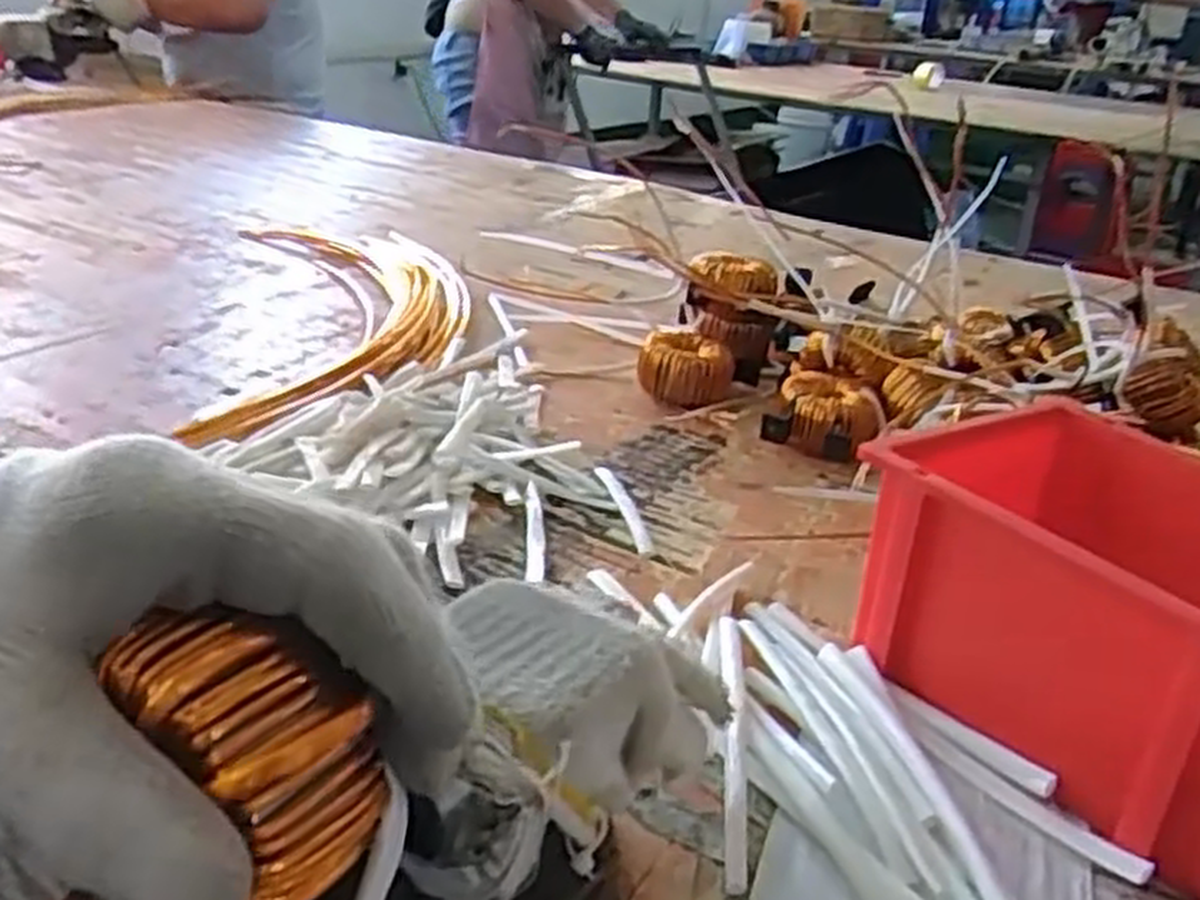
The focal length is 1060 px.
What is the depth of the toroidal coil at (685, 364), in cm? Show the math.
Edges: (636, 368), (734, 368)
True size ≈ 7.7 cm
Size in pixels = 734 - 636 = 98 px
Depth = focal length · true size / size in pixels = 1060 · 7.7 / 98 = 83.3 cm
